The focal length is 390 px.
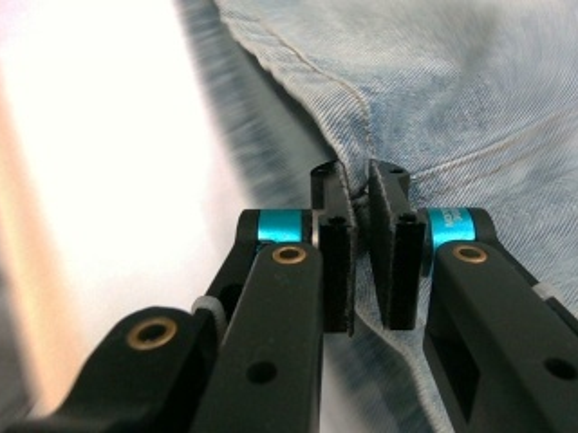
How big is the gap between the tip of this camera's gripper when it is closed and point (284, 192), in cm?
3.4

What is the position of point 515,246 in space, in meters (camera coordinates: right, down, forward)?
(0.073, 0.010, 0.120)

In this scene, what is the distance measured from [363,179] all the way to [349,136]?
1.6cm

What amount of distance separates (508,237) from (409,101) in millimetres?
61

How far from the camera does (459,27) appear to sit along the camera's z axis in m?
0.162

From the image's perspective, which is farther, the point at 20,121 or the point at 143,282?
the point at 20,121

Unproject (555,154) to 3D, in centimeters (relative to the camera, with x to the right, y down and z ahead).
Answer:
(10.0, -2.3, 13.8)

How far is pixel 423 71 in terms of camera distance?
0.153 meters

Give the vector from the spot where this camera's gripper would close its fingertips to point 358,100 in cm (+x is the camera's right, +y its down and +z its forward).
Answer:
(0.5, -4.6, 2.1)

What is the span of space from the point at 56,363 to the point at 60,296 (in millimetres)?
22

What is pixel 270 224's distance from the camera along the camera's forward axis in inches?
3.63

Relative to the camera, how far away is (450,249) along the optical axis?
0.074 meters

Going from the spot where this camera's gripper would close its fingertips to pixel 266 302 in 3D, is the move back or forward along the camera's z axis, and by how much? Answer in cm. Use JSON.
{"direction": "back", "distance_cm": 4.8}

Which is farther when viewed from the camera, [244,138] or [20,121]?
[20,121]

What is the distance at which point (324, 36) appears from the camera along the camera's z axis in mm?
167

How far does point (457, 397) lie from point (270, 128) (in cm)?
11.0

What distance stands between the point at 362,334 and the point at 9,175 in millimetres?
150

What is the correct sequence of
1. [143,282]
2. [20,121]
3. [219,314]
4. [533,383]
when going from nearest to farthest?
[533,383]
[219,314]
[143,282]
[20,121]

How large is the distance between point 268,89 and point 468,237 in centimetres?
10.4

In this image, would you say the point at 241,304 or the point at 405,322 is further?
the point at 405,322

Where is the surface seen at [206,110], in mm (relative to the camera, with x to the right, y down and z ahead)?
(-34, -44, 168)

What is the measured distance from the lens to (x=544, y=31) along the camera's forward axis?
0.515ft

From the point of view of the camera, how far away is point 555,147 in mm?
139

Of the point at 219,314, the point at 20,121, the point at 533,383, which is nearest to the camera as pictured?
the point at 533,383

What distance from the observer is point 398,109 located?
141 millimetres

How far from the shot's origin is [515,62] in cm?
15.3

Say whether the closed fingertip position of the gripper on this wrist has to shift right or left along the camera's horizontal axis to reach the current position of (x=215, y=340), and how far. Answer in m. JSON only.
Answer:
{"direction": "left", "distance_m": 0.031}
